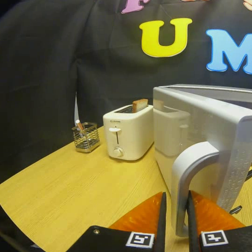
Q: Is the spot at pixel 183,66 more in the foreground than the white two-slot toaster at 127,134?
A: no
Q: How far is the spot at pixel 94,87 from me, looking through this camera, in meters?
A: The depth is 0.965 meters.
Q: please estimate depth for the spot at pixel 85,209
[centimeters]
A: Roughly 29.2 centimeters.
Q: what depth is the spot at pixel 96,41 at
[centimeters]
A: Roughly 88.3 centimeters from the viewpoint.
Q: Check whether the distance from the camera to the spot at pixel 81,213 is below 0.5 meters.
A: yes
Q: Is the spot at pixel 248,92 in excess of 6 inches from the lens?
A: yes
